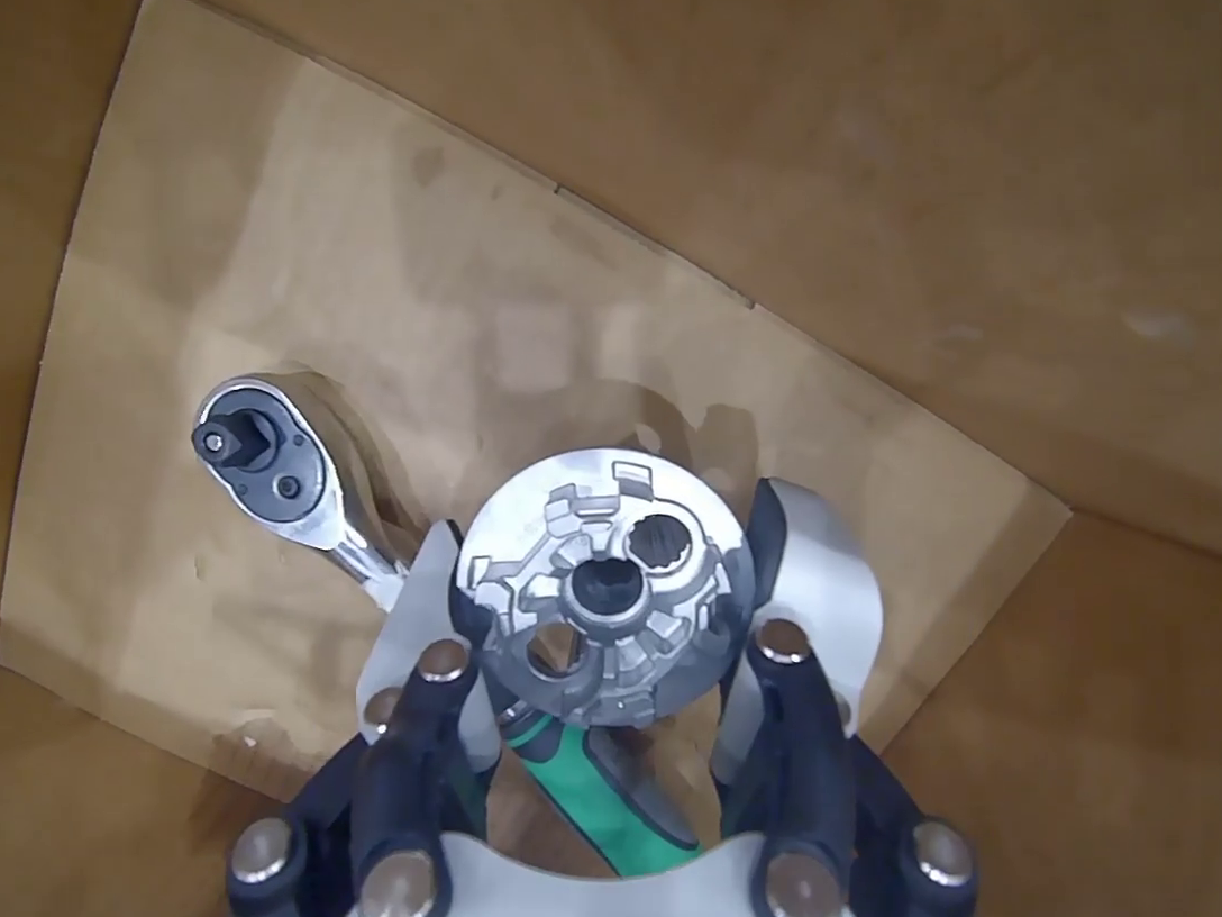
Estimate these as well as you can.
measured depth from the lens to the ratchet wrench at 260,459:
13.1 centimeters.
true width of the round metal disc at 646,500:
5.2 centimeters.
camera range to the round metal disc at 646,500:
9.9 centimeters.
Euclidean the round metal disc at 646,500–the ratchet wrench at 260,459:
10.0 centimeters.
